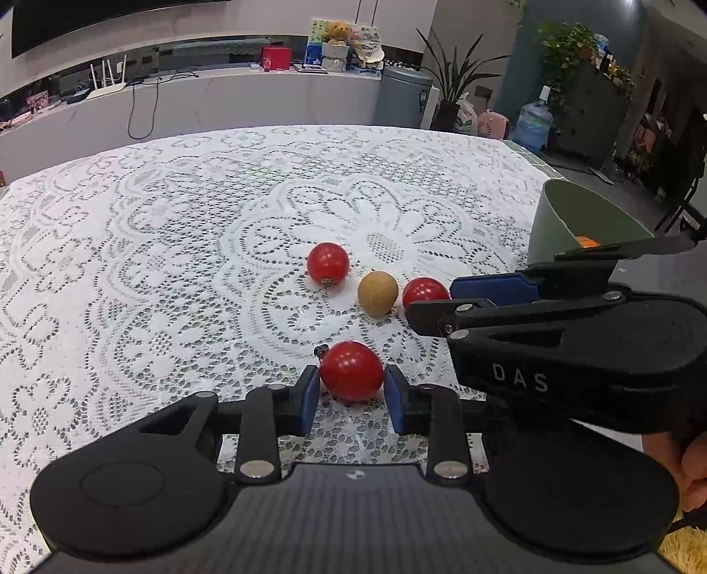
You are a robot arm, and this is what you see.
1. How much distance lies between point [320, 99] and the tan round fruit near [376, 288], point to point, in cm?
159.0 cm.
2. Order the tan round fruit near [376, 288] and point [439, 114] by distance to the camera: which is closest?
The tan round fruit near [376, 288].
3. Camera-to-point [427, 348] range, in cm?
20.1 cm.
4. what is distance of point [140, 209] to the camera
(in cm)
25.3 cm.
